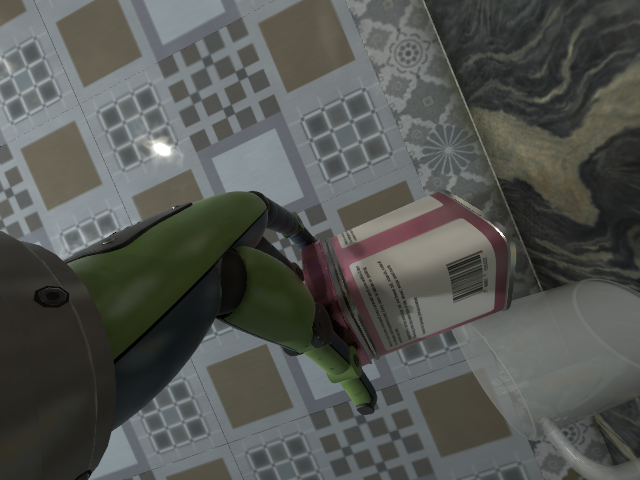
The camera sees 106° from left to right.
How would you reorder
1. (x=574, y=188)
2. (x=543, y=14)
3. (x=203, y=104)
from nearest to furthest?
(x=543, y=14)
(x=574, y=188)
(x=203, y=104)

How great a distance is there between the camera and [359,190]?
1.172 feet

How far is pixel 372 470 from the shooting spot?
37.8cm

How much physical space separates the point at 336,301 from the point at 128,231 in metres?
0.100

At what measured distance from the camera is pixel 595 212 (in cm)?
23.1

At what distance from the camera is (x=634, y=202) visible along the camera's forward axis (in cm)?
19.8

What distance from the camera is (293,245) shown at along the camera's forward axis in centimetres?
36.9

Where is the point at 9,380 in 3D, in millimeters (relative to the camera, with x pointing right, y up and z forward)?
(-37, -17, 29)

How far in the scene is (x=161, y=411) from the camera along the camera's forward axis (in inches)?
15.82

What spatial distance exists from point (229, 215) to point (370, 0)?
0.430 metres

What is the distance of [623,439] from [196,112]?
74.3 cm

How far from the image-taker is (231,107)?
0.366 meters

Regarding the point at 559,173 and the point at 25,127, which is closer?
the point at 559,173

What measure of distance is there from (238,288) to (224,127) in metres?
0.367

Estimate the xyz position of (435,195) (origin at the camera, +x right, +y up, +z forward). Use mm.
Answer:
(84, 32, 174)

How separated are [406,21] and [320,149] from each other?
213mm

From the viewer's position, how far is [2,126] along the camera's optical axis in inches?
15.68

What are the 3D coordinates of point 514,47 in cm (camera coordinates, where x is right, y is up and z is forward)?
(19.5, 19.3, 24.1)

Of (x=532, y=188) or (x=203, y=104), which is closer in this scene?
(x=532, y=188)

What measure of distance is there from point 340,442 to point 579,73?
52.4cm

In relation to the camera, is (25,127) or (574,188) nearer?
(574,188)

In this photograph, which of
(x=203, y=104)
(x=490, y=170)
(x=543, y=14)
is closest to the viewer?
(x=543, y=14)

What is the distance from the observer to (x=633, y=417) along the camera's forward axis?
11.16 inches
